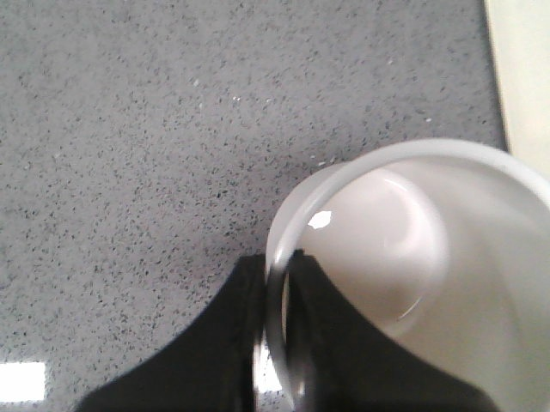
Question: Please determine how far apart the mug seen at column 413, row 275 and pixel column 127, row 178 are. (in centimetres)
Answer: Roughly 21.8 cm.

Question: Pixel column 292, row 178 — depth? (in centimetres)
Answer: It's about 30.0 cm away.

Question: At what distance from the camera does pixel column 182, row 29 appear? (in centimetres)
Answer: 33.4 cm from the camera.

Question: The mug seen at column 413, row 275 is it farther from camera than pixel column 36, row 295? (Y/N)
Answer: N

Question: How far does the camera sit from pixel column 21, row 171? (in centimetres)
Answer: Depth: 32.8 cm.

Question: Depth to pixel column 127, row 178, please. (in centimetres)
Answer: Looks like 31.6 cm.

